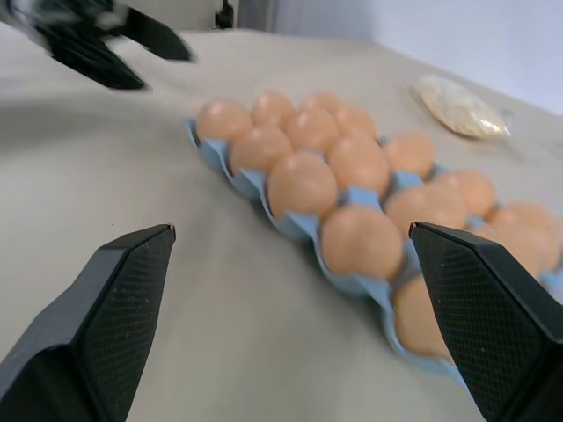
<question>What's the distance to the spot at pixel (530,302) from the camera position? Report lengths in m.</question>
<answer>About 0.061 m</answer>
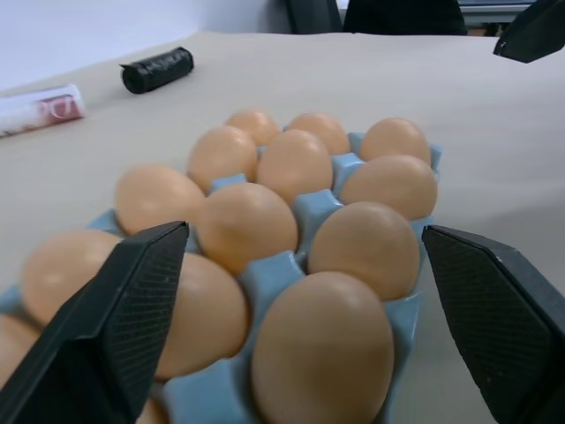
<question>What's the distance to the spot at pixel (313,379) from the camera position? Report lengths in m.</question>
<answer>About 0.090 m</answer>
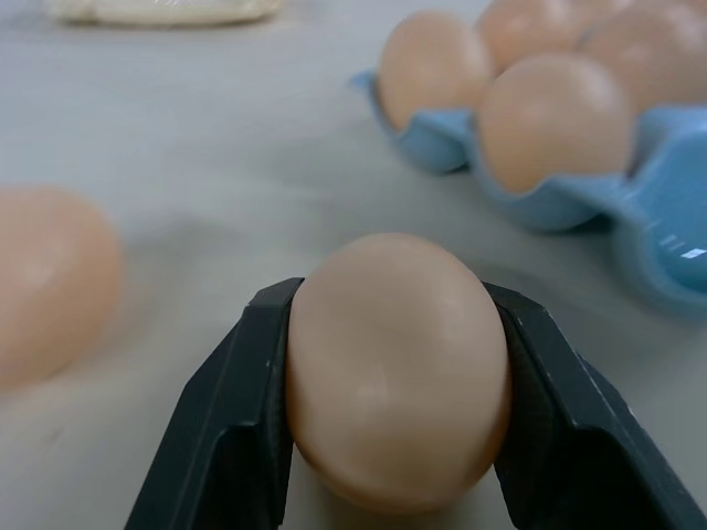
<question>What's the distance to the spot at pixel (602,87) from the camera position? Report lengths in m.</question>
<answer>About 0.104 m</answer>
